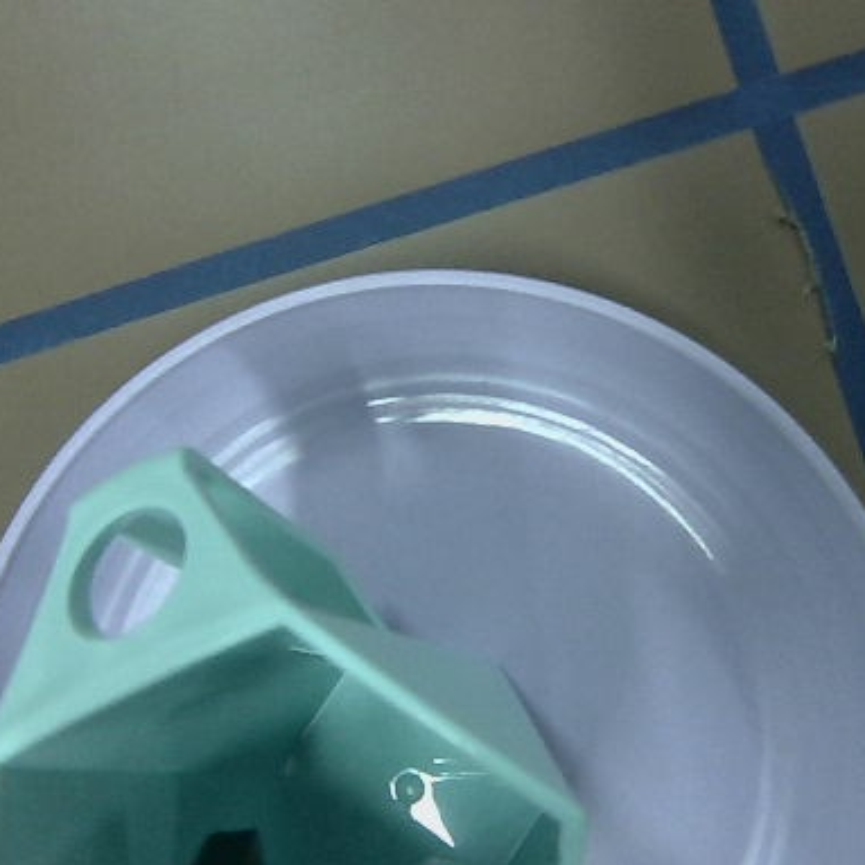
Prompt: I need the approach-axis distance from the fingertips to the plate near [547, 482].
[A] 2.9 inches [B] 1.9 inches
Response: [A] 2.9 inches

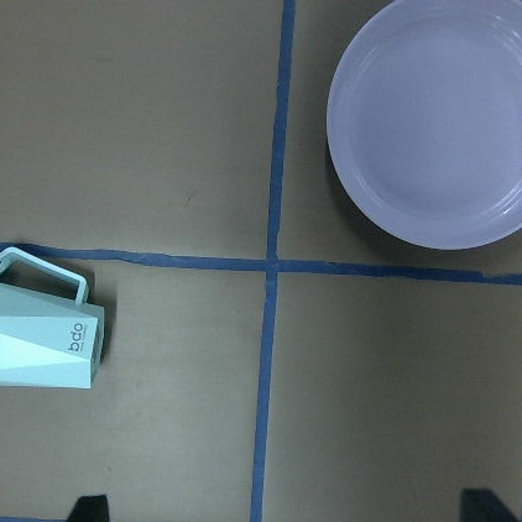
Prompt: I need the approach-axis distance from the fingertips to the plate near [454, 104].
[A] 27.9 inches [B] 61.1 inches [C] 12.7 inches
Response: [C] 12.7 inches

